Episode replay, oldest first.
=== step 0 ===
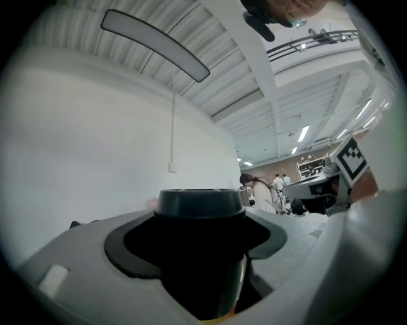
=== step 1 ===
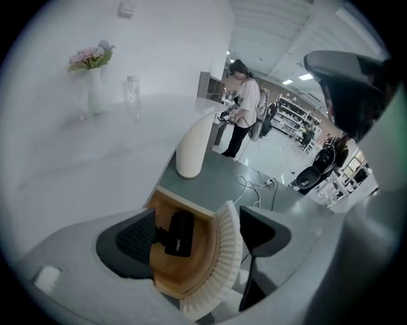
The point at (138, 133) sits 0.22 m from the camera.
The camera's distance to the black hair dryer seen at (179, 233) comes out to 0.21 m.
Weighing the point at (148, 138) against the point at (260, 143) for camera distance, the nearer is the point at (148, 138).
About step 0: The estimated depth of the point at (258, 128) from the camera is 2.50 m.
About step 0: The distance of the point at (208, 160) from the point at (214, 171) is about 0.21 m.
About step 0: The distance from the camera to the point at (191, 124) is 1.39 m.
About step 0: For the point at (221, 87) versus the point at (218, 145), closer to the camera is the point at (221, 87).
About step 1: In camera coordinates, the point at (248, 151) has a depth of 2.28 m.
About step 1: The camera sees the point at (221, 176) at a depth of 1.16 m.
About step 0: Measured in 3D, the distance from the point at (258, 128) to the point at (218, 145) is 1.65 m.
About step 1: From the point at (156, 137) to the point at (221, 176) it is 1.04 m.
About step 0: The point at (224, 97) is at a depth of 1.53 m.
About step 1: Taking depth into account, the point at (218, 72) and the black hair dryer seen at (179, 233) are 2.15 m apart.
